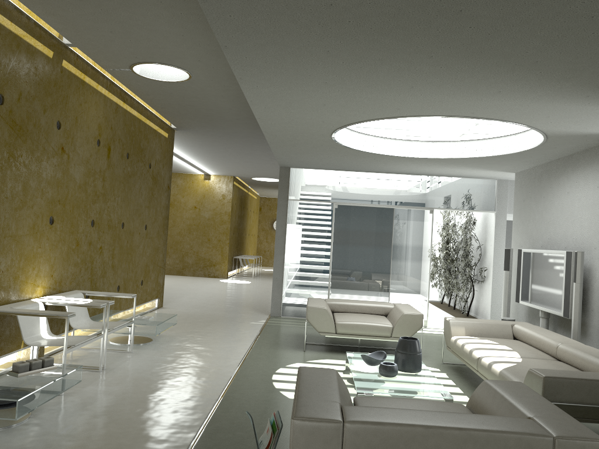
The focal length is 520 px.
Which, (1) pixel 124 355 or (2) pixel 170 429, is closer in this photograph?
(2) pixel 170 429

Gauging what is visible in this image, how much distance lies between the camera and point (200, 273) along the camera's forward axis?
16552mm

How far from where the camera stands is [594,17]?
2779 mm

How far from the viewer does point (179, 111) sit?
815cm

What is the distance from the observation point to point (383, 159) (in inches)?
310

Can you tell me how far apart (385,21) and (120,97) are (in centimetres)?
502

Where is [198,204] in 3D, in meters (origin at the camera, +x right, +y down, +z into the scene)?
(-3.25, -0.65, 16.63)

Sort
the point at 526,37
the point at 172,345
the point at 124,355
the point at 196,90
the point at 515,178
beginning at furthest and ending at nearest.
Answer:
1. the point at 515,178
2. the point at 196,90
3. the point at 172,345
4. the point at 124,355
5. the point at 526,37

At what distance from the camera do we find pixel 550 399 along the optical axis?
11.8ft

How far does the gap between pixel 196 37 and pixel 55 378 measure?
10.8 ft

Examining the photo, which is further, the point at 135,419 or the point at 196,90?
the point at 196,90

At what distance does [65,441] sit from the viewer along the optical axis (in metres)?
3.40

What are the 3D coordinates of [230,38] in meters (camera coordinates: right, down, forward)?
(-0.45, -1.22, 3.39)

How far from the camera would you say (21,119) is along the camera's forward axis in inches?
187

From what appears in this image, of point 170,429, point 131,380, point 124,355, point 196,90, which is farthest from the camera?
point 196,90

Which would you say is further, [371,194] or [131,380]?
[371,194]

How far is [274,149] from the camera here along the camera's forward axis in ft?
25.0

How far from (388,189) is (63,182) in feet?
18.3

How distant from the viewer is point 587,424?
14.4ft

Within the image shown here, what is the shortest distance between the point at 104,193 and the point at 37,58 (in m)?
2.11

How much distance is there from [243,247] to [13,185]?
15.4 m

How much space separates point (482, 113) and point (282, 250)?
203 inches

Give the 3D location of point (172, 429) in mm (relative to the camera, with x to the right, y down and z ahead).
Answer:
(-907, 1466, 3700)
